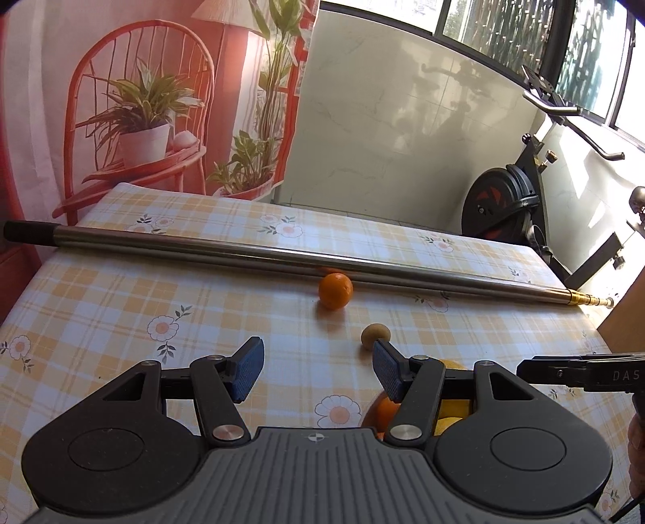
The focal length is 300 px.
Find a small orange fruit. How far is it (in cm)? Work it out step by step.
Location: (334, 288)
Endpoints: (335, 273), (335, 309)
Span in the image = 309 - 273 = 36 px
Physical span ≈ 3.7 cm
Depth = focal length · physical span / span in the image = 300 · 3.7 / 36 = 30.8 cm
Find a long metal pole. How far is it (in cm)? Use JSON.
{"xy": [283, 260], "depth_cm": 33.6}
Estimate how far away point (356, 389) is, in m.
0.251
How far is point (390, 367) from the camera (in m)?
0.111
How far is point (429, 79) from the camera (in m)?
1.124
